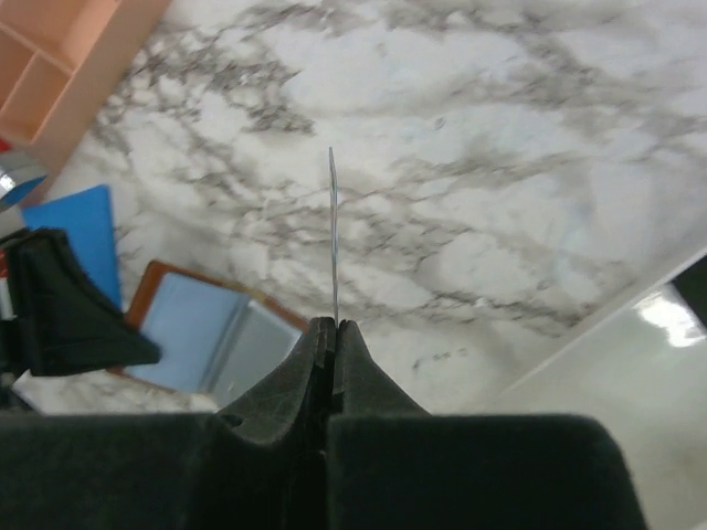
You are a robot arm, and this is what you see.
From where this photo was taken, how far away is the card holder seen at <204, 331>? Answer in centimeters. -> 38.3
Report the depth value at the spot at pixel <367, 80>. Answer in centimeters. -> 37.4
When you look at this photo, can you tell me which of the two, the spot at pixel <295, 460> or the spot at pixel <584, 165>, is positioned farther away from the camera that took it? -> spot at pixel <584, 165>
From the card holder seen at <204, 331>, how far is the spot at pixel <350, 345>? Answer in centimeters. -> 29.4
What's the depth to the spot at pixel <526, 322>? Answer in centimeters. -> 32.1
